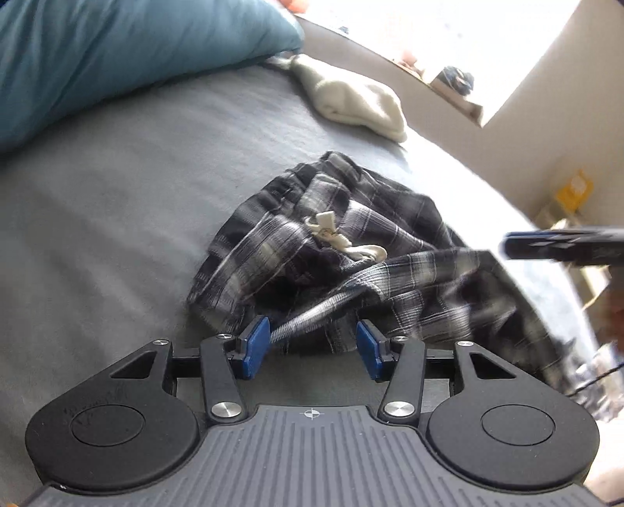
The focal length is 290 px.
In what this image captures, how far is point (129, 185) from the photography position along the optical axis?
0.613 feet

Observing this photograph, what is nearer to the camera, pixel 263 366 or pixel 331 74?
pixel 263 366

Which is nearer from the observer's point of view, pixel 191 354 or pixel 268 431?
pixel 268 431

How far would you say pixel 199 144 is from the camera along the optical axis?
257mm

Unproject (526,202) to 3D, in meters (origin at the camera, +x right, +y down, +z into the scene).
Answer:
(1.377, -0.342, 1.472)

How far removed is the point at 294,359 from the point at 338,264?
0.064 meters

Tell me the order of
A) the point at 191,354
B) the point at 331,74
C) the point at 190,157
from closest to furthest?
the point at 191,354
the point at 190,157
the point at 331,74

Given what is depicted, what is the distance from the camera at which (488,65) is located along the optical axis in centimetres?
127.7

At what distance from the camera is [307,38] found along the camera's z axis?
3.504 ft

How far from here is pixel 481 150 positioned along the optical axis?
1.335 metres

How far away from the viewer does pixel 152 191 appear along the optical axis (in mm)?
195

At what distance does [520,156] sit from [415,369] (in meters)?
1.793

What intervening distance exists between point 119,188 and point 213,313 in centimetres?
12.7

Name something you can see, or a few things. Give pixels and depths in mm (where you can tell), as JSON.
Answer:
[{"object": "bed", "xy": [116, 218], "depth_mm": 166}, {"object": "plaid shorts", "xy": [335, 249]}]

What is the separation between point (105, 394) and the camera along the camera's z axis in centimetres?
5.6

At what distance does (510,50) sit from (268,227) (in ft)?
6.316

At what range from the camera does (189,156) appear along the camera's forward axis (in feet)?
0.784

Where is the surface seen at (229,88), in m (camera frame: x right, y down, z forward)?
(-0.127, -0.257, 0.381)
